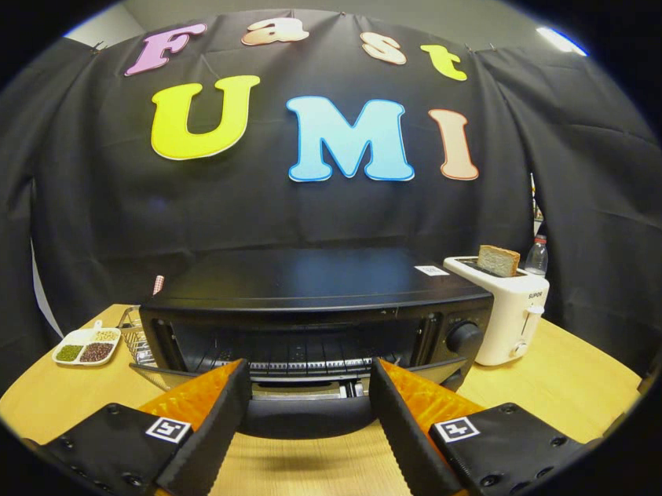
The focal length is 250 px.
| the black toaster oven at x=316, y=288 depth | 8.7in |
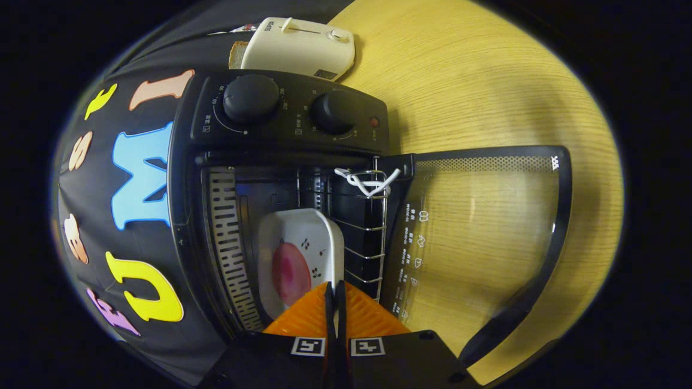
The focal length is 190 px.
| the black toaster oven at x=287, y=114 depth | 4.5in |
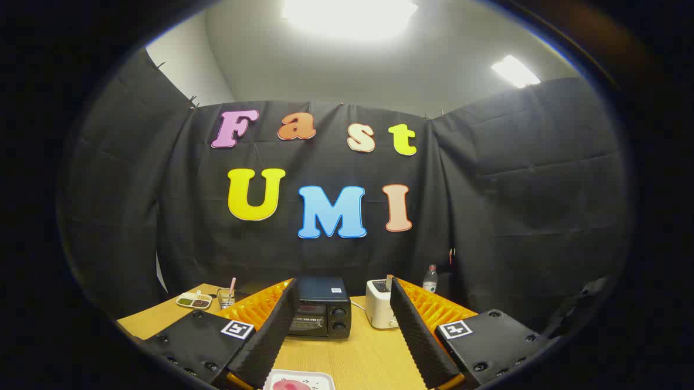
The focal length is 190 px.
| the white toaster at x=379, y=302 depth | 19.3in |
